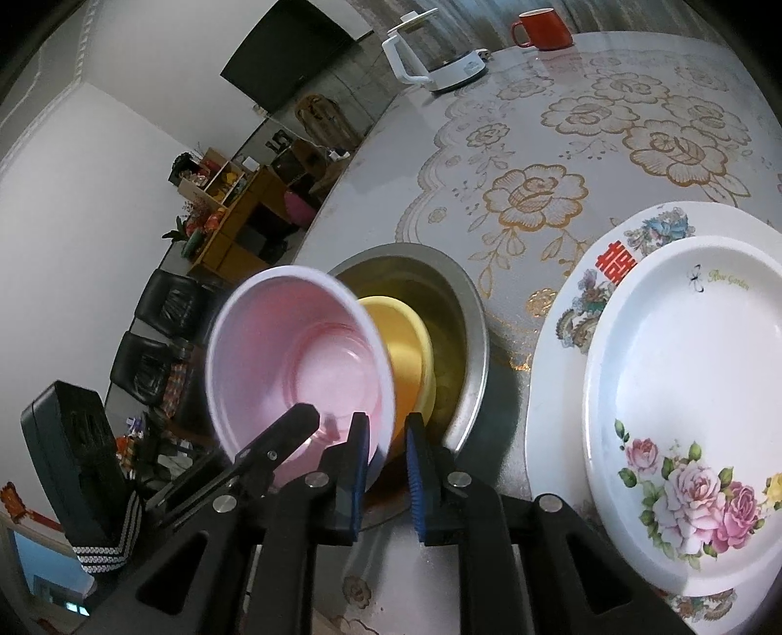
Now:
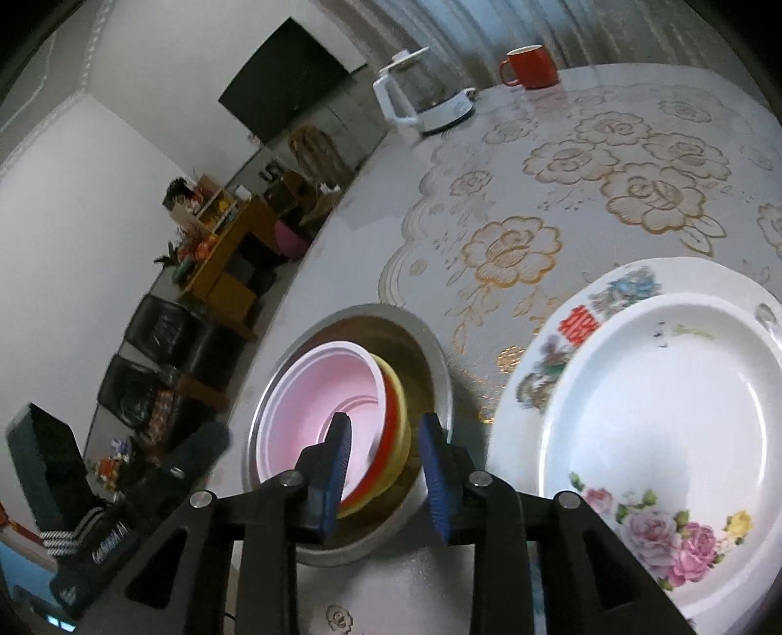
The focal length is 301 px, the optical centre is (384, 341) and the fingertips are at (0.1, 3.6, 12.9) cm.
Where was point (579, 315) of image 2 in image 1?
[616, 251]
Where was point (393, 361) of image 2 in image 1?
[417, 306]
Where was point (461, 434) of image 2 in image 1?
[492, 383]
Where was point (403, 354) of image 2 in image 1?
[429, 298]
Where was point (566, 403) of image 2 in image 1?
[608, 343]
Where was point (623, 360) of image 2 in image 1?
[662, 301]
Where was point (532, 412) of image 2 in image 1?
[573, 351]
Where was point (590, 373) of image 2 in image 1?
[631, 312]
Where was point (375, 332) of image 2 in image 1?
[399, 274]
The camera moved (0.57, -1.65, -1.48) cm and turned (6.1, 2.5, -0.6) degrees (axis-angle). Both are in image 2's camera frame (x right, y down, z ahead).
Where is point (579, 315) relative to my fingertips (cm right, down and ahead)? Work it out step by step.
In image 1: (616, 251)
Lens distortion: too large to triangulate
Estimated depth ≈ 13.1 cm
Right of the camera ≈ 10.0 cm
Down from the camera ≈ -1.3 cm
Offset = (right, down, depth) − fingertips = (10.0, -1.3, 13.1) − (0.1, 3.6, 12.9) = (9.9, -4.9, 0.2) cm
Between the fingers? no
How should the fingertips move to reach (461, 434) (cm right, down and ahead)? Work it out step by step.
In image 1: (492, 383)
Lens distortion: too large to triangulate
Estimated depth ≈ 17.8 cm
Right of the camera ≈ 4.8 cm
Down from the camera ≈ 5.9 cm
Offset = (right, down, depth) − fingertips = (4.8, 5.9, 17.8) − (0.1, 3.6, 12.9) = (4.7, 2.3, 4.9) cm
Between the fingers? no
